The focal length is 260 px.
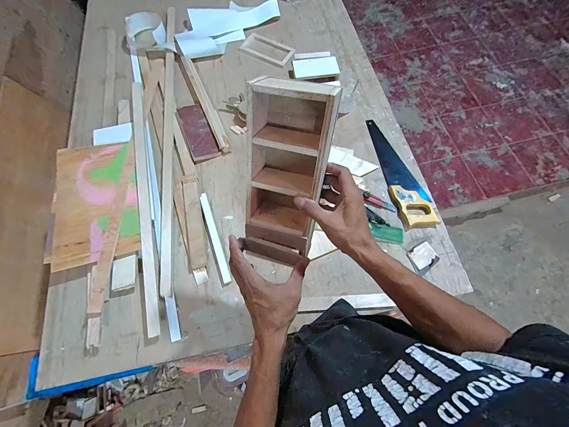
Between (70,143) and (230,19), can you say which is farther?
(230,19)

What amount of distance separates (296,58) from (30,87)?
4.704 feet

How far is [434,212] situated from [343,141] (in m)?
0.360

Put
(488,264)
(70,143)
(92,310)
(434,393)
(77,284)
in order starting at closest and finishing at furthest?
(434,393)
(92,310)
(77,284)
(70,143)
(488,264)

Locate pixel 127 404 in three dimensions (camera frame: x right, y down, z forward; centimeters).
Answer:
(-73.2, 89.0, 119.1)

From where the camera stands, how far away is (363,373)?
11.55 inches

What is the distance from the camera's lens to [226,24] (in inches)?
42.93

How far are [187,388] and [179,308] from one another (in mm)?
844

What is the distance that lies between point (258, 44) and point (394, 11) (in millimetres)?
1892

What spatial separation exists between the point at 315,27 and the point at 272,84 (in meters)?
1.008

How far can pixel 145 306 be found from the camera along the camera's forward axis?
64.4cm

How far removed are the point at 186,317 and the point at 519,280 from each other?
5.384 feet

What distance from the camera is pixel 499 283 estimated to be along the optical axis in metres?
1.341

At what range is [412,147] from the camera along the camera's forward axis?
156.3cm

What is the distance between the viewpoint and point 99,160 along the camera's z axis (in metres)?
0.774

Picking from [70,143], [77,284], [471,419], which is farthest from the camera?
[70,143]

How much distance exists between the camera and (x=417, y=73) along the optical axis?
1.862 meters

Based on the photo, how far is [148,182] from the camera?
76.7 cm

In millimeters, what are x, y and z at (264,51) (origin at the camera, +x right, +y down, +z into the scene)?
(-82, -662, 1049)

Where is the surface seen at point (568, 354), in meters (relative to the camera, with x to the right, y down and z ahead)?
(0.289, 0.143, 0.259)

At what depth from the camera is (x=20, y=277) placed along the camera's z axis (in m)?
1.030

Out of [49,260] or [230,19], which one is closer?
[49,260]
